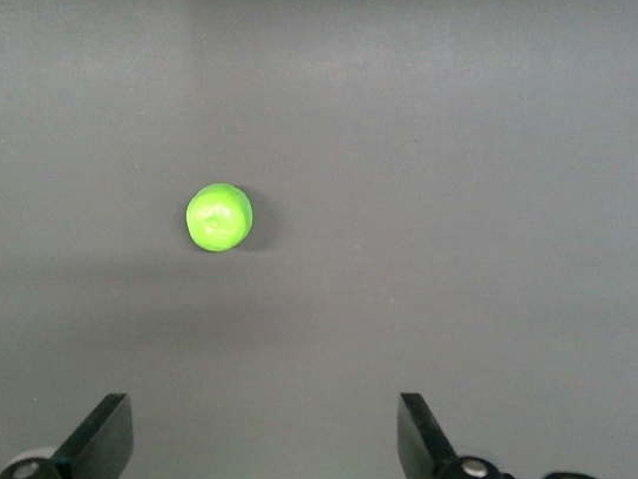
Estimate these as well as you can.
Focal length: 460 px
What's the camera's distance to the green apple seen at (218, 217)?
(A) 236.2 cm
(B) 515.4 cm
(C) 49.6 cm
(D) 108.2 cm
(C)

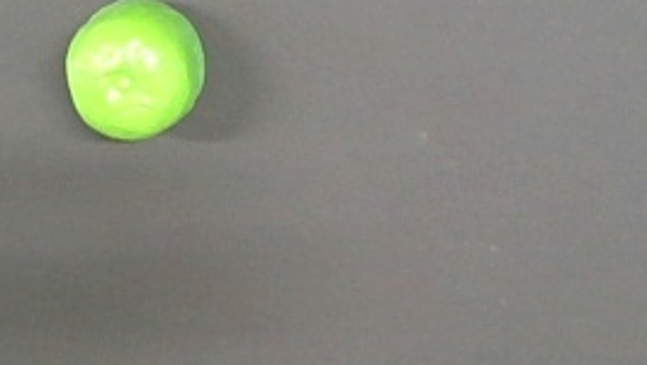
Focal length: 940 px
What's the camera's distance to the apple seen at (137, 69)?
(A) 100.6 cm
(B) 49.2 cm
(B)

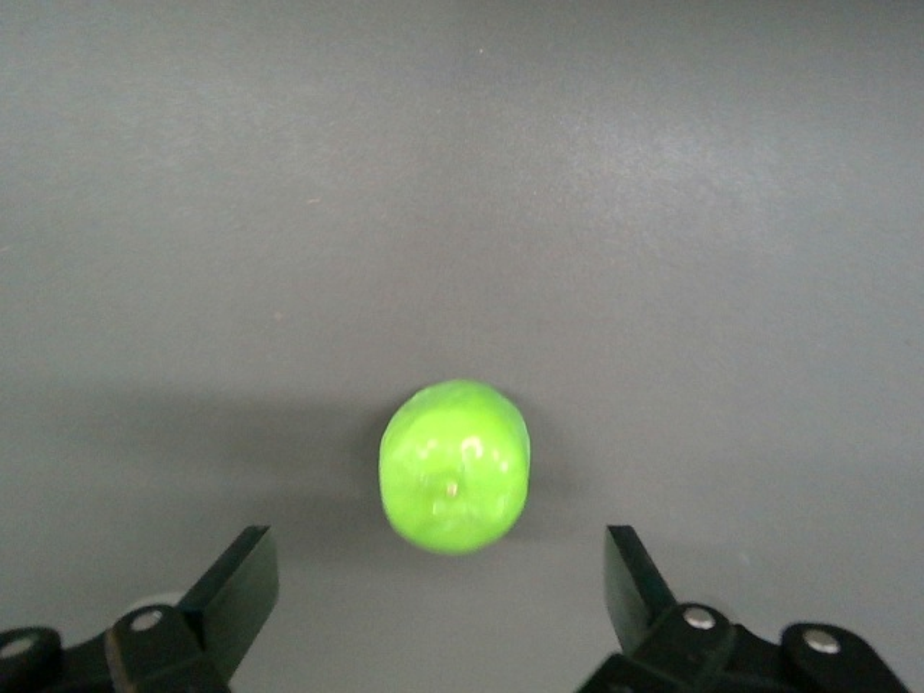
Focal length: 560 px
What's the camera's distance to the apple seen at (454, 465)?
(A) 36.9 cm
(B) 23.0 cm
(B)

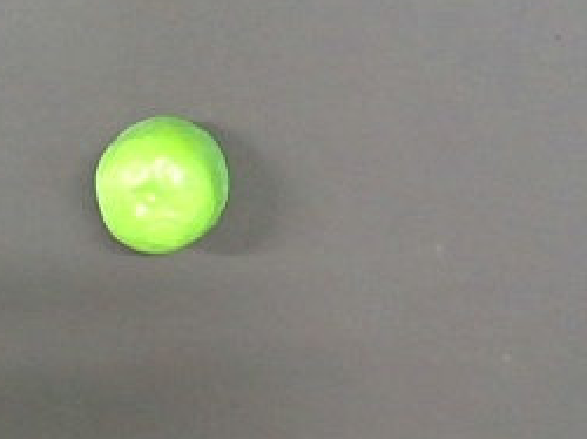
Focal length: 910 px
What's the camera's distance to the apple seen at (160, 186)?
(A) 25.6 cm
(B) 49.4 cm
(B)

